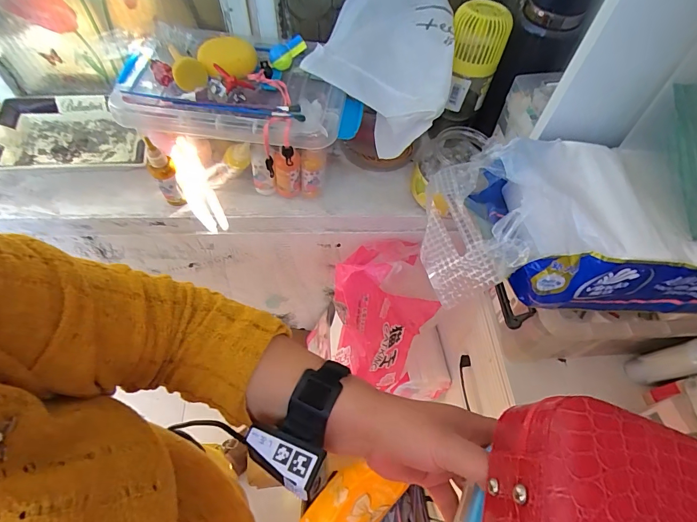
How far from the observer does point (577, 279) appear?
1.084 ft

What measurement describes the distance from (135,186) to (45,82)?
0.263 m

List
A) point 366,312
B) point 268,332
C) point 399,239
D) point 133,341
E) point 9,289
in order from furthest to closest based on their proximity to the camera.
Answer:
point 399,239 → point 366,312 → point 268,332 → point 133,341 → point 9,289

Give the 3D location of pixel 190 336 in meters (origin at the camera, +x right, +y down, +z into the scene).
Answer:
(-0.134, 0.064, 0.320)

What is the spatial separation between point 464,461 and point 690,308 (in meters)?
0.319

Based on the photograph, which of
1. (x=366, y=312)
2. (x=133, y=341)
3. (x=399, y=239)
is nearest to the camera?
(x=133, y=341)

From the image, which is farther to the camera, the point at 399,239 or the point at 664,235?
the point at 399,239

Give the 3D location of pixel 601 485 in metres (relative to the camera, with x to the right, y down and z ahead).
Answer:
(0.124, 0.111, 0.186)

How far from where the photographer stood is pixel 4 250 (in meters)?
0.236

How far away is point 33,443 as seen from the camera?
199mm

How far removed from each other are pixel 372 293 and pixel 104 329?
1.083 feet

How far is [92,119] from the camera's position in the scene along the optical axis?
65.6 centimetres

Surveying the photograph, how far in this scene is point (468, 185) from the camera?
36.3 cm

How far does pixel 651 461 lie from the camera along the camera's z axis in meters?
0.193

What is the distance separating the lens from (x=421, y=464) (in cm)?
27.7

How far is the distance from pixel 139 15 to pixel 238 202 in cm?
29.0

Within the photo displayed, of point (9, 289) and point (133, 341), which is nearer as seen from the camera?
point (9, 289)

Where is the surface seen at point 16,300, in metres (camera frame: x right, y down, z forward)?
(-0.191, 0.023, 0.217)

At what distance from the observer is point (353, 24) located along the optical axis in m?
0.683

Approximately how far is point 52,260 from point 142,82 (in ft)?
1.267

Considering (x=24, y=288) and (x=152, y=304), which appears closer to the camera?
(x=24, y=288)

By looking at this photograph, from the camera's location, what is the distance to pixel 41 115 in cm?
65.0

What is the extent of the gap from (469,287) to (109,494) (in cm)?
29.6
